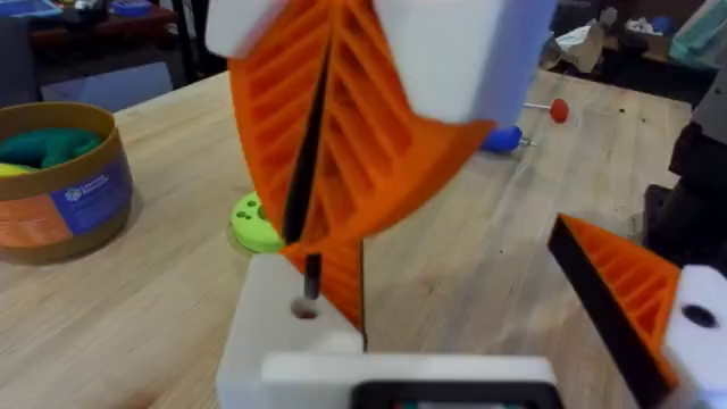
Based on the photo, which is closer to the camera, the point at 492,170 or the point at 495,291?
the point at 495,291

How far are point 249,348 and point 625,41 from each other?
60.45 inches

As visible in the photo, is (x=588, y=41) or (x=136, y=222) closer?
(x=136, y=222)

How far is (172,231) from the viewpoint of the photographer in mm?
415

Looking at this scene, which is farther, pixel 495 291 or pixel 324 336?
pixel 495 291

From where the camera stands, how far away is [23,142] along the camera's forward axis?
0.38 meters

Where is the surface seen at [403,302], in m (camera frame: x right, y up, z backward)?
(0.038, -0.082, -0.362)

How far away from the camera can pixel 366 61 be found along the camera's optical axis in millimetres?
114

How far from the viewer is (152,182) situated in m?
0.48

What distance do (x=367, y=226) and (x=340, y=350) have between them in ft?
0.12

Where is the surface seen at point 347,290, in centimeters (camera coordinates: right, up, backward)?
(-0.6, -3.5, -17.6)

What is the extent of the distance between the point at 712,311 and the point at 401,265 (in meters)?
0.27

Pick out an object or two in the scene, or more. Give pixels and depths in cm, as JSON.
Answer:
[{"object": "screw", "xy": [309, 267], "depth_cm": 15.3}, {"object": "white holder", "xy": [278, 341], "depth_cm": 11.4}, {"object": "bucket", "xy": [57, 170], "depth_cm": 32.1}]

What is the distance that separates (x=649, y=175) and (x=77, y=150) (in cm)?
67.3

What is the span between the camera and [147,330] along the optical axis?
324 mm

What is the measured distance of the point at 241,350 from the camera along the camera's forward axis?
10.8 cm

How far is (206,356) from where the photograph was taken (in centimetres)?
31.0

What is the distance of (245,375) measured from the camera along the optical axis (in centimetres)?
11.0
